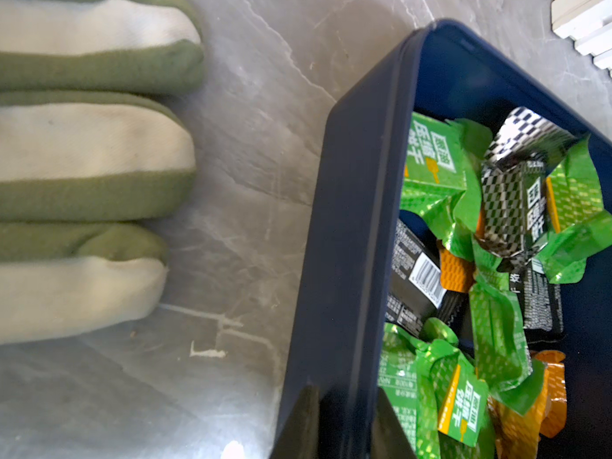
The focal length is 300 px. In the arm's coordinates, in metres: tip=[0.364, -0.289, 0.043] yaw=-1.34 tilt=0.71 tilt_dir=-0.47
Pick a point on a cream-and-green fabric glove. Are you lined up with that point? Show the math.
Cream-and-green fabric glove: at (50, 140)
Going straight down, the gripper lands at: (337, 403)
Offset right in the picture: about -0.080 m
Offset up in the picture: about 0.077 m
Picture right, in the arm's axes = (cos(yaw), sin(yaw)) = (cos(-1.34), sin(-1.34)) = (0.229, -0.973)
Picture up, in the arm's axes = (-sin(yaw), cos(yaw)) = (0.973, 0.229)
Move = offset right * picture right + offset up * picture up = -0.080 * (0.229, -0.973) + 0.077 * (0.973, 0.229) = (0.057, 0.095) m
Target = tip + move = (0.364, -0.289) + (0.057, 0.095) = (0.421, -0.194) m
Distance to move = sqrt(0.057^2 + 0.095^2) = 0.111 m
Lined up (within 0.02 m)? 0.111 >= 0.02, so no
